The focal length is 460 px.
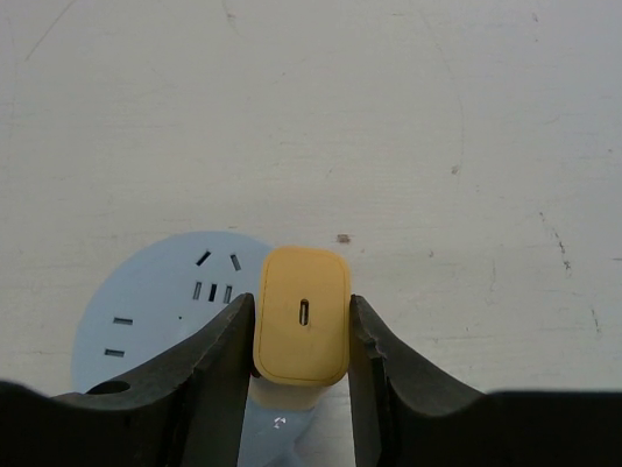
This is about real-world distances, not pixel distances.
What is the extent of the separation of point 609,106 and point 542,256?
113 millimetres

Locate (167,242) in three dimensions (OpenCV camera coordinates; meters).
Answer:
(-0.060, 0.004, 0.193)

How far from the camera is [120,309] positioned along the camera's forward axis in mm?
181

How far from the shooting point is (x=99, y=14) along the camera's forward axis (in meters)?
0.284

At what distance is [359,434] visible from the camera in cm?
10.4

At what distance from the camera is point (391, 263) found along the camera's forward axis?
222 millimetres

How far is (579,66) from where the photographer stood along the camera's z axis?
0.278 meters

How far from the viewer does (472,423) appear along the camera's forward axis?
0.124ft

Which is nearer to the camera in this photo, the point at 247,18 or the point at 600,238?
the point at 600,238

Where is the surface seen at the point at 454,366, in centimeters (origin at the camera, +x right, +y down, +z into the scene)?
(6.5, 6.0, 20.2)

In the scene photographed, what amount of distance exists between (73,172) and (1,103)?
6.4 centimetres

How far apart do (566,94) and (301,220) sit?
17.8 cm

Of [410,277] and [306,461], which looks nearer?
[306,461]

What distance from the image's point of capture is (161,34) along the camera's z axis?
0.278 meters

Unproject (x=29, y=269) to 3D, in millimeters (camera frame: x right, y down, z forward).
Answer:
(-133, 17, 216)

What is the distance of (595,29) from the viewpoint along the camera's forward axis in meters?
0.292

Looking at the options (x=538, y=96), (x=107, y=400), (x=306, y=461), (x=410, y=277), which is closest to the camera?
(x=107, y=400)

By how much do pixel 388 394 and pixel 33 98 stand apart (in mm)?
268

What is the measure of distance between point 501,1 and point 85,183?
27.7cm

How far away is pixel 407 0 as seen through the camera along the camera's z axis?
0.971ft

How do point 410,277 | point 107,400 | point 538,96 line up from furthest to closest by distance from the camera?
1. point 538,96
2. point 410,277
3. point 107,400

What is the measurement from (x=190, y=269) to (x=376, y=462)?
132 mm

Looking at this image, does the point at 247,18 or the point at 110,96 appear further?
the point at 247,18
